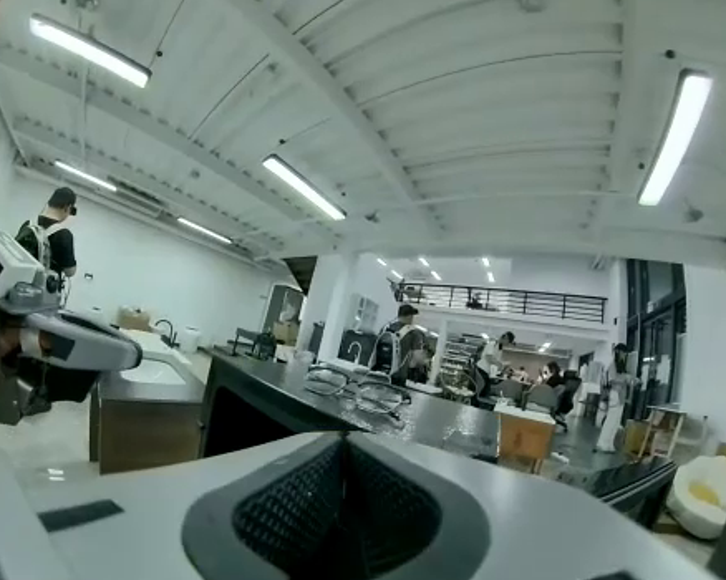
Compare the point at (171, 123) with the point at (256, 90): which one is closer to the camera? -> point at (256, 90)
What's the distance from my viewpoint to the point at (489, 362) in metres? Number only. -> 3.90
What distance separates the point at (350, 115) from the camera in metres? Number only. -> 1.83
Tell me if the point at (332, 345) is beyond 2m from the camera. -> yes
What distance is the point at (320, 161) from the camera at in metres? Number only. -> 2.73
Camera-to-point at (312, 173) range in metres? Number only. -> 2.97
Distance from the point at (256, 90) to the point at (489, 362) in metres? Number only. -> 4.76
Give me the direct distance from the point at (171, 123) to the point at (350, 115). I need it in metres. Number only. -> 2.35
